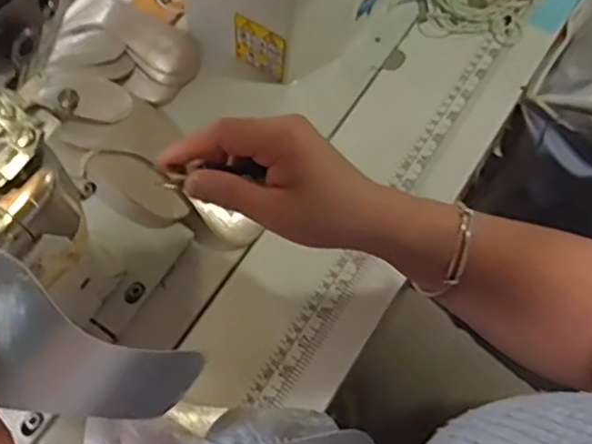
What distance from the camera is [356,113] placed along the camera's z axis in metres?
0.584

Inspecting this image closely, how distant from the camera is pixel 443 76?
578mm

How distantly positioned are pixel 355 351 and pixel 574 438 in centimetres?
19.1

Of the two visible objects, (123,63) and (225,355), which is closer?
(225,355)

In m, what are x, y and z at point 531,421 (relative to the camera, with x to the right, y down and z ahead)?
(0.107, 0.091, 0.311)

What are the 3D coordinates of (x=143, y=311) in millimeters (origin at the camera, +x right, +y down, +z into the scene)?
(-114, 67, 481)

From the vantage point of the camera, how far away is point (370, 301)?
478 millimetres

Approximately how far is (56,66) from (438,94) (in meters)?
0.326

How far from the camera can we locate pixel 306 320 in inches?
18.88

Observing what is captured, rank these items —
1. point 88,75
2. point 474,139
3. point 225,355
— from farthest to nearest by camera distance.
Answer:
point 474,139, point 88,75, point 225,355

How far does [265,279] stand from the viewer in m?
0.495

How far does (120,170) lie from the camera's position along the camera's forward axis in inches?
19.96

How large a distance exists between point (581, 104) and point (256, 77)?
10.41 inches

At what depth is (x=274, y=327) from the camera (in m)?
0.480

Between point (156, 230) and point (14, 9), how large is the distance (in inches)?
11.97

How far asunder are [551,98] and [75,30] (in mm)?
408

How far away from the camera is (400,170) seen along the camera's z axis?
532 millimetres

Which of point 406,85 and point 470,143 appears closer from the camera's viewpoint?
point 406,85

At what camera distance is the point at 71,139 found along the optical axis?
50.0 centimetres

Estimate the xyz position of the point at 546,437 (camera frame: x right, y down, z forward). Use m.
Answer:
(0.109, 0.094, 0.299)

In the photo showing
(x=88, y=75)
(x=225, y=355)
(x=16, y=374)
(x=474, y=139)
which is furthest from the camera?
(x=474, y=139)

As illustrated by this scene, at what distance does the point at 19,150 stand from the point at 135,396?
14.4 centimetres
